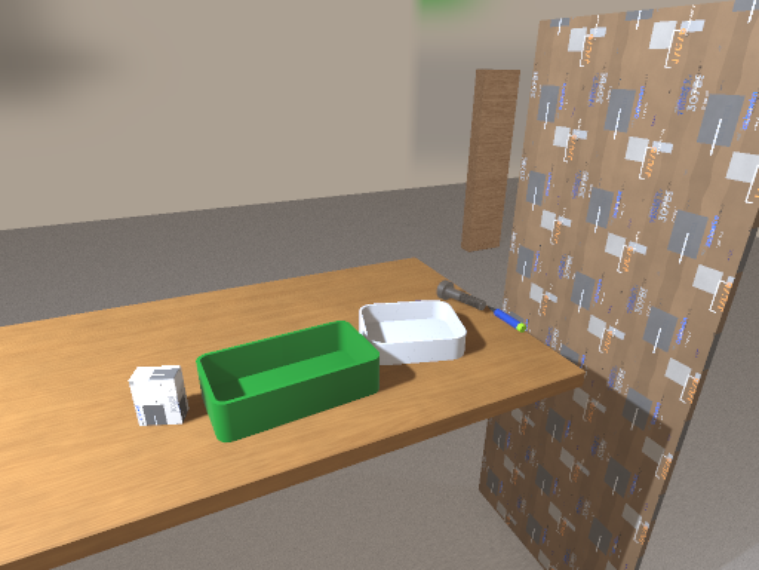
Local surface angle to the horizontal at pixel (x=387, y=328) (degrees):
1
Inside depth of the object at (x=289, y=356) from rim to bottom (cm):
5.3
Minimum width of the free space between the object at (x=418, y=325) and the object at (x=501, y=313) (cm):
9.5
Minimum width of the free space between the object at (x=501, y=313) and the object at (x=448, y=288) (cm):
1.3
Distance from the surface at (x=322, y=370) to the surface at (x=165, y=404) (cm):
22.1
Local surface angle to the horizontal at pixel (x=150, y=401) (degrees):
90
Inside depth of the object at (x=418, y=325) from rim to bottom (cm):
3.6
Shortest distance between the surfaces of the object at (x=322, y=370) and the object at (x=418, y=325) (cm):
1.7
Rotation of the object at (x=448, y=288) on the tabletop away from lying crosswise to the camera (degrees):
48
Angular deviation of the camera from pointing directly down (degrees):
66
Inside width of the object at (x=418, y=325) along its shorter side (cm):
13.0
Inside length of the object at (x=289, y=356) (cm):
22.0
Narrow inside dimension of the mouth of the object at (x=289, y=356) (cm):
11.5
